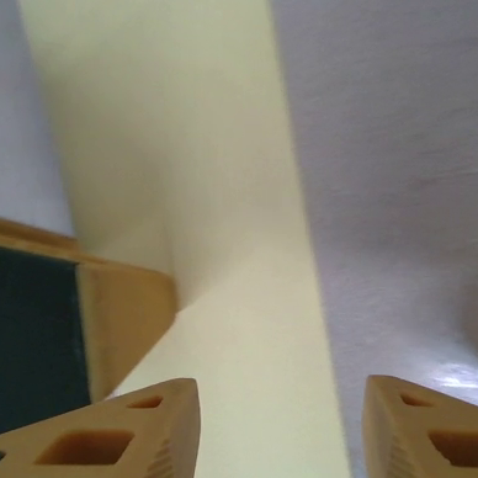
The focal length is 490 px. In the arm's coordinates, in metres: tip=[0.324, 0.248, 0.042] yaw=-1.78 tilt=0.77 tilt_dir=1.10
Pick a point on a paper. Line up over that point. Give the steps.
Paper: at (208, 153)
Going straight down, the gripper lands at: (373, 339)
Error right in the image ≈ -0.056 m
Error up in the image ≈ 0.039 m
Image right, in the arm's axes = (cos(yaw), sin(yaw)) = (cos(-1.78), sin(-1.78)) = (-0.208, -0.978)
Image up, in the arm's axes = (-sin(yaw), cos(yaw)) = (0.978, -0.208)
Move = error right × image right + error up × image up = -0.056 × (-0.208, -0.978) + 0.039 × (0.978, -0.208) = (0.050, 0.047) m
Goal = tip + move = (0.324, 0.248) + (0.050, 0.047) = (0.374, 0.295) m
Distance to move = √(0.050² + 0.047²) = 0.069 m
Lined up already (within 0.02 m)? 0.069 ≥ 0.02, so no
